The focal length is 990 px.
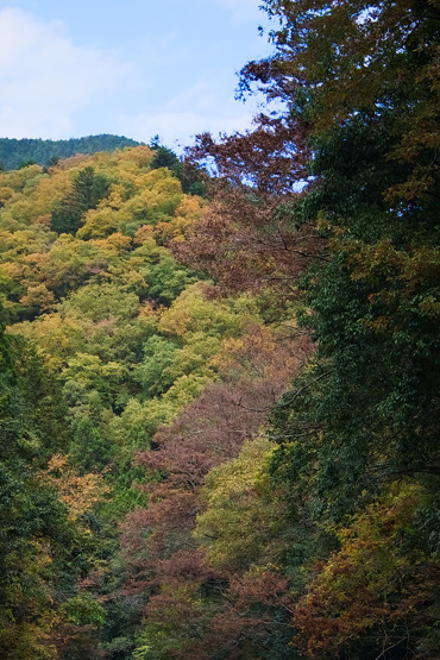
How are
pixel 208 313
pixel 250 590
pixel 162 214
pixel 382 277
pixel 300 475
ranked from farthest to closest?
pixel 162 214 → pixel 208 313 → pixel 250 590 → pixel 300 475 → pixel 382 277

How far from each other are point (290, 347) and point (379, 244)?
12.7 metres

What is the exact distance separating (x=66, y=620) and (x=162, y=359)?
24240 mm

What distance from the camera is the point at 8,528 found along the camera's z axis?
16103 mm

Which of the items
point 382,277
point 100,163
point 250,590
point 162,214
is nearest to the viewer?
point 382,277

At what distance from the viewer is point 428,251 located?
11477 millimetres

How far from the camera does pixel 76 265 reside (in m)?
58.0

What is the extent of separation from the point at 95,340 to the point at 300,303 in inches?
1306

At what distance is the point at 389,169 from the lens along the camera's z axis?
45.3 ft

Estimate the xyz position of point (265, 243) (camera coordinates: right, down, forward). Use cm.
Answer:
(78, -149, 1729)

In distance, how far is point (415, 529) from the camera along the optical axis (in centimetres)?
1297

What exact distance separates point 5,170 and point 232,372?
5565 centimetres

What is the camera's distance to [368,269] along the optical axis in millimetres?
11680

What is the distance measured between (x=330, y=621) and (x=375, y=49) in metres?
9.40

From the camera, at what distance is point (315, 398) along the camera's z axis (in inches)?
534

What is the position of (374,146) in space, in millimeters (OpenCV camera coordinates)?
(2085, -2488, 13796)

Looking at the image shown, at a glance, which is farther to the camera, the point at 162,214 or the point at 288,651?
the point at 162,214

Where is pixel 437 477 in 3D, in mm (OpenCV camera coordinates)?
(2980, 2038, 13828)

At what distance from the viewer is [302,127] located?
17416 mm

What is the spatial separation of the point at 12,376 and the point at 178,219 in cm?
3440

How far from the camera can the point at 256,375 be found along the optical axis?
26.9 m

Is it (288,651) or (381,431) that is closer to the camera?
(381,431)
